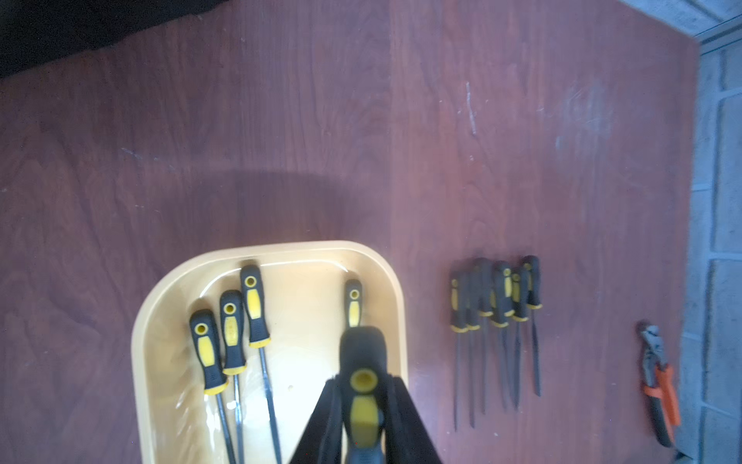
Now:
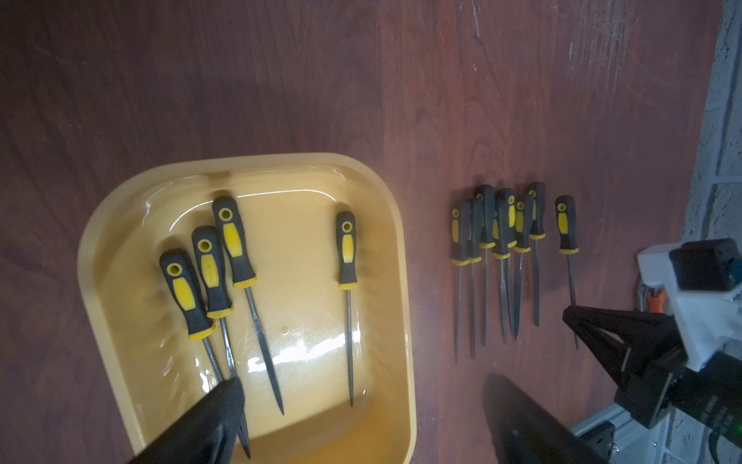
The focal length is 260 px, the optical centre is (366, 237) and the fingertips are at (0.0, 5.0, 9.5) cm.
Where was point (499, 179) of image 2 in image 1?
[495, 251]
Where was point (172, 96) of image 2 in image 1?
[219, 183]
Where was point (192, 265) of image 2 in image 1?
[216, 325]
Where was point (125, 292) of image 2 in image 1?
[160, 349]
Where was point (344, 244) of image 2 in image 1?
[351, 310]
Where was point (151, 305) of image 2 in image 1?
[177, 362]
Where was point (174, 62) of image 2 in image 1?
[223, 157]
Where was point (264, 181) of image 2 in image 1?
[286, 254]
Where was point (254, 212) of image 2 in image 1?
[274, 277]
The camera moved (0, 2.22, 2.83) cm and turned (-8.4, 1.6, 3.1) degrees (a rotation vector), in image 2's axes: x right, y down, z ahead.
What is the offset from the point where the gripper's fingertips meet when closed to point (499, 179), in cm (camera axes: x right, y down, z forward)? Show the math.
Same point in image 1: (495, 251)
Lens distortion: small, but non-square pixels can throw off triangulation
Estimated depth ≈ 28.2 cm
Right of the camera ≈ 14.5 cm
Down from the camera ≈ -5.9 cm
From the fingertips = (right, down, depth) - fingertips = (14.5, -5.9, 28.2) - (0.0, 5.0, 9.5) = (14.5, -10.9, 18.7) cm
If I closed now, would that point be between the fingertips? no
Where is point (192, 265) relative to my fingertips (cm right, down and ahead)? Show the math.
Same point in image 1: (216, 325)
Lens distortion: small, but non-square pixels can throw off triangulation
Estimated depth ≈ 18.2 cm
Right of the camera = (x - centre x) × depth / focal length = (192 - 366) × 18.2 / 260 = -12.2 cm
Down from the camera = (y - centre y) × depth / focal length = (265 - 237) × 18.2 / 260 = 2.0 cm
From the fingertips = (right, down, depth) - fingertips = (-12.2, 2.0, 18.2) - (0.0, 5.0, 9.5) = (-12.2, -3.0, 8.7) cm
If I closed now, would that point be between the fingertips? no
